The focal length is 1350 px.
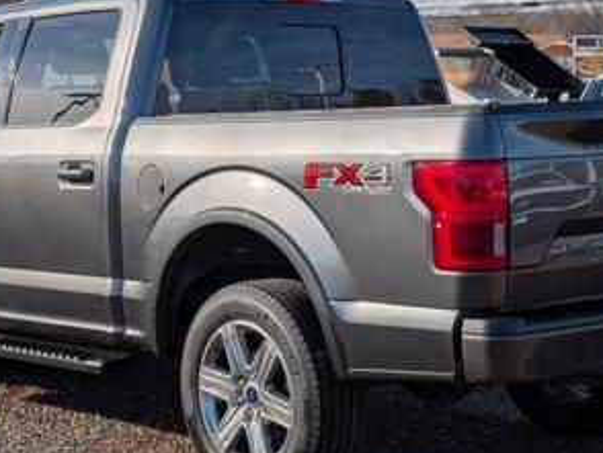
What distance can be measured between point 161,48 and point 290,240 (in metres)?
1.26

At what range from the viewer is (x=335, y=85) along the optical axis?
618cm

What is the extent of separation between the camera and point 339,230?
182 inches

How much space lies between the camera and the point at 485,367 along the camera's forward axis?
428cm

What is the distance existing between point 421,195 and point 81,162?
5.97 ft

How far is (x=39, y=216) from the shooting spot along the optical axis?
583cm

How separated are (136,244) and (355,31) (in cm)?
161

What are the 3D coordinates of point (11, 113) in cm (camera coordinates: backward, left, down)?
(-614, 132, -51)

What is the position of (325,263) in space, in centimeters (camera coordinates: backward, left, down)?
(-467, -8, 13)

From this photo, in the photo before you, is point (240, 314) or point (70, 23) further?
point (70, 23)

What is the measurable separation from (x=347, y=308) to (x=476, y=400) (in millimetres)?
2310

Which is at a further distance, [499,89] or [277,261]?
[499,89]

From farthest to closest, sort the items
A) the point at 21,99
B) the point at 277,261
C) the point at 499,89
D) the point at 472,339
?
the point at 499,89, the point at 21,99, the point at 277,261, the point at 472,339

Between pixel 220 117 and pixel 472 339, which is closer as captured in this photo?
pixel 472 339

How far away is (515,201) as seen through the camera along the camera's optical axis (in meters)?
4.29

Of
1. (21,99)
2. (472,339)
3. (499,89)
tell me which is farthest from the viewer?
(499,89)

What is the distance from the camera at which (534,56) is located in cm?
1514

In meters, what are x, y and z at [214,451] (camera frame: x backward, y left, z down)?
(-5.14, 0.33, 0.86)

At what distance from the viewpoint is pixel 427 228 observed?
4333mm

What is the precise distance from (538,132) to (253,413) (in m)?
1.52

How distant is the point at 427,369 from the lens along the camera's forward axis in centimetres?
444

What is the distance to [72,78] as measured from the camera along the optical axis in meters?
5.89

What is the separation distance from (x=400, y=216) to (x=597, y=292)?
74cm
